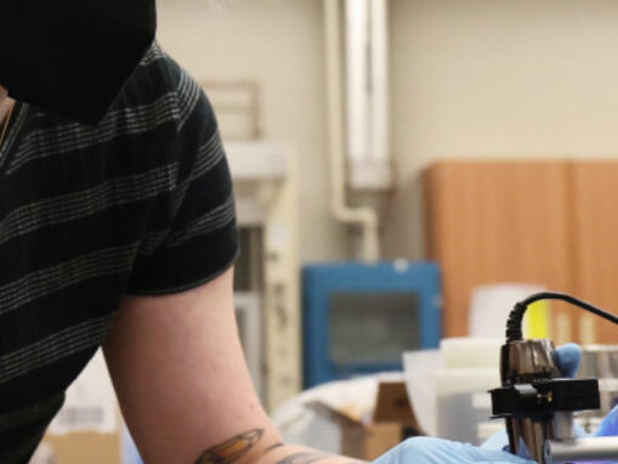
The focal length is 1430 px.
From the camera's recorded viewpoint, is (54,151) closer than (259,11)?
Yes

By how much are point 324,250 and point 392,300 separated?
673 millimetres

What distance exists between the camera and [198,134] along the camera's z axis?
1.34m

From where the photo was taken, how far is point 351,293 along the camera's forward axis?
5515mm

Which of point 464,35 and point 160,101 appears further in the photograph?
point 464,35

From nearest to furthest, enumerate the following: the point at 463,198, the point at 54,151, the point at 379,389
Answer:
1. the point at 54,151
2. the point at 379,389
3. the point at 463,198

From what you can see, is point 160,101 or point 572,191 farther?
point 572,191

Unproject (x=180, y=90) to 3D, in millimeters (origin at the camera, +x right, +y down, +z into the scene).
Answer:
(-119, -131, 1316)

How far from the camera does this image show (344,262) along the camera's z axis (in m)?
5.65

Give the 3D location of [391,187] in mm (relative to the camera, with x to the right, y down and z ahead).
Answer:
(354, -191, 6139)

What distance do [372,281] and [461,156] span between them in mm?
1061

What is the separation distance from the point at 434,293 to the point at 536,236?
529mm

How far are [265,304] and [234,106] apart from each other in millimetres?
1122

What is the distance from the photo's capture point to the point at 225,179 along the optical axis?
137 cm

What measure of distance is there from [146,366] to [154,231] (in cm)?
13

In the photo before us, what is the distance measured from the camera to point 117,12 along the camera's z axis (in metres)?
1.11

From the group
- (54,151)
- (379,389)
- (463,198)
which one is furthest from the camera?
(463,198)

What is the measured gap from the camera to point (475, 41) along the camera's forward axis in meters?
6.35

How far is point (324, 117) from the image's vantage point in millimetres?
6248

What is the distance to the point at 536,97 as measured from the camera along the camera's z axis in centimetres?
639

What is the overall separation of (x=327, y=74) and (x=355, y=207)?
593mm

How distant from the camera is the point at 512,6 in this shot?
638 centimetres

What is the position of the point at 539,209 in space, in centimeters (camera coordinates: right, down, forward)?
(92, -9, 572)
